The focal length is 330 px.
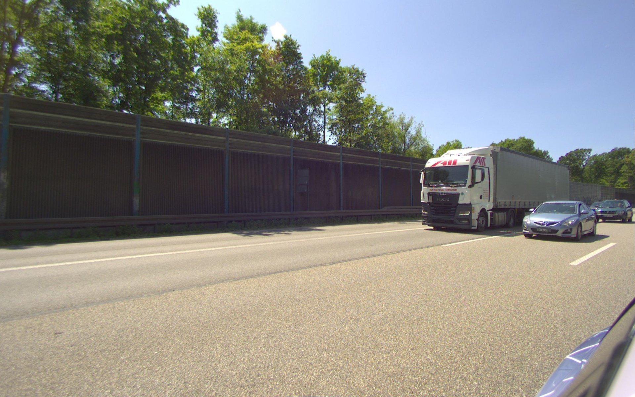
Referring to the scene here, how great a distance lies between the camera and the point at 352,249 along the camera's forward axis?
9511 millimetres

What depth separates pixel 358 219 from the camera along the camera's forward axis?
20867 millimetres

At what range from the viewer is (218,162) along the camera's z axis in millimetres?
15908

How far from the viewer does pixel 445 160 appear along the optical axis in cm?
1554

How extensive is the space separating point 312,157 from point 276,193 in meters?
3.42

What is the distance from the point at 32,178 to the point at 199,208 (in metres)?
5.99

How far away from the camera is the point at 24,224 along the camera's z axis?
10.3 m

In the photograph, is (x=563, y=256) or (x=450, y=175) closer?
(x=563, y=256)

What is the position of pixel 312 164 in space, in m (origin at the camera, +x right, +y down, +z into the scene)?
(-0.04, -1.75, 19.71)

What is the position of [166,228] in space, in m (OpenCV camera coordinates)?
(-6.09, 1.36, 13.61)

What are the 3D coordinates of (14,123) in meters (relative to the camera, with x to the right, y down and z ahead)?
(-10.27, -2.34, 11.26)

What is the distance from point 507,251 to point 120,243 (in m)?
11.6

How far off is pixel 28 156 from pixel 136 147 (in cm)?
343

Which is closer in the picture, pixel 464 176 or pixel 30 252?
pixel 30 252

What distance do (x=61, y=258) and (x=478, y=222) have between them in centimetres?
1514

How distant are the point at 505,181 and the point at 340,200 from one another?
9257 mm

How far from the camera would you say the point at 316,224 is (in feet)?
56.9

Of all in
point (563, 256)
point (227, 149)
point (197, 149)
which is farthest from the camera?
point (227, 149)

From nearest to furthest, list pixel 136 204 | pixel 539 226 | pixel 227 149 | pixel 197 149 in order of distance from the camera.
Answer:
pixel 539 226, pixel 136 204, pixel 197 149, pixel 227 149

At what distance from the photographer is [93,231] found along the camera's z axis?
12207 mm

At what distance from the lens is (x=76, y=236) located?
453 inches

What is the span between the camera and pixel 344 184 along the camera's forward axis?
2144 cm

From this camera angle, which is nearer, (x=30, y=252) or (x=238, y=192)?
(x=30, y=252)
